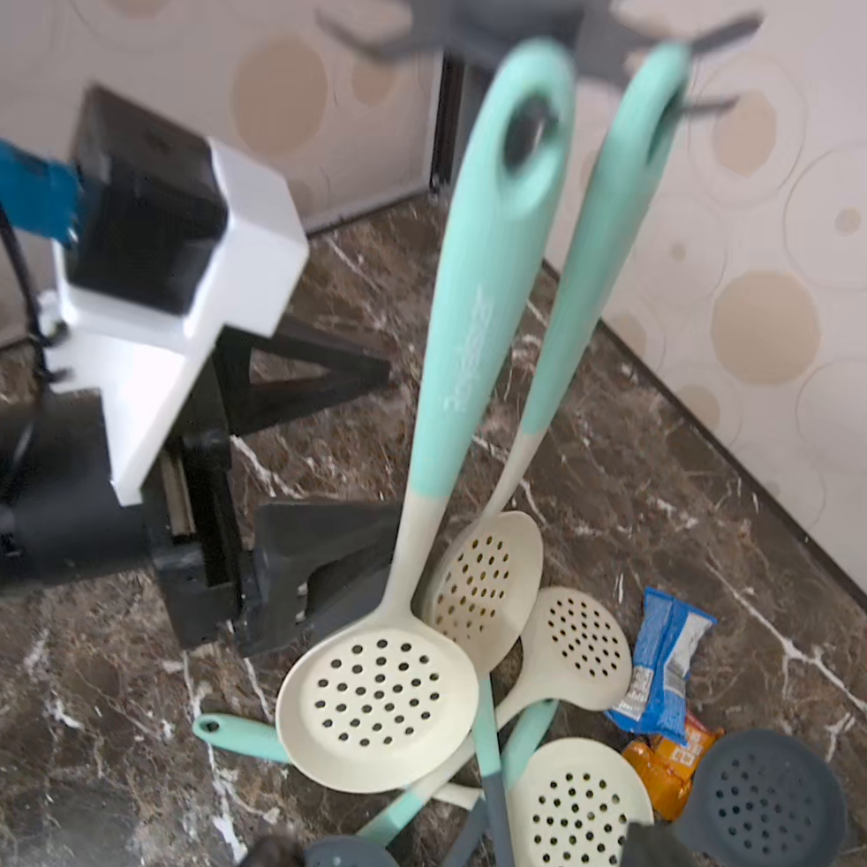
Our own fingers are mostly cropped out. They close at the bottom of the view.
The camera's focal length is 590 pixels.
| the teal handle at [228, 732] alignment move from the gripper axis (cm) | 17 to the left and 22 down |
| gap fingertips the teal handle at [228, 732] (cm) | 37 |
